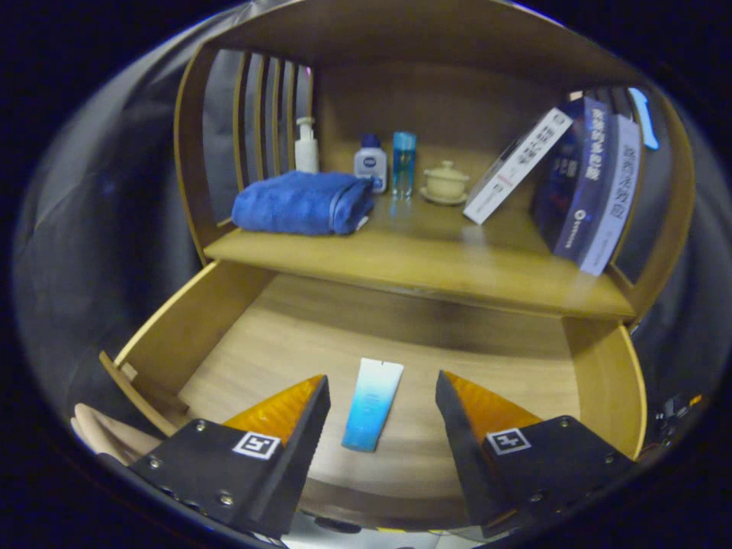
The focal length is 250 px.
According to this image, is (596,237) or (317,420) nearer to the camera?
(317,420)

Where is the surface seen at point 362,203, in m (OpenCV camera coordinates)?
(-0.005, -0.104, 0.305)

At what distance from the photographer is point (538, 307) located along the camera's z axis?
0.602 feet

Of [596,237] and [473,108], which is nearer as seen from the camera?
[596,237]

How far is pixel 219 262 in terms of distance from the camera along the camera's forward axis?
28.0 centimetres

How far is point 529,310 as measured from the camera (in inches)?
7.37

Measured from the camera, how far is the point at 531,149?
229 mm

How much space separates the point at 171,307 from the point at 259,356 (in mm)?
128

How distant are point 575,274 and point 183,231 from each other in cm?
86.8

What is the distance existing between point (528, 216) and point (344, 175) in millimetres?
340

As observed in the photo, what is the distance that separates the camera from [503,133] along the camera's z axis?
34.8 centimetres

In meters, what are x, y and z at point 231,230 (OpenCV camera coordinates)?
(-0.188, -0.071, 0.307)

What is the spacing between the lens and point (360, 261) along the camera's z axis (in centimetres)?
23.6

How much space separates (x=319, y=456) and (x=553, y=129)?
0.507 metres

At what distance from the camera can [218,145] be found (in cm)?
46.9

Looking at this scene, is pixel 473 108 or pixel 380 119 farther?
pixel 380 119

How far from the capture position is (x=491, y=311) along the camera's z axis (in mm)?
321
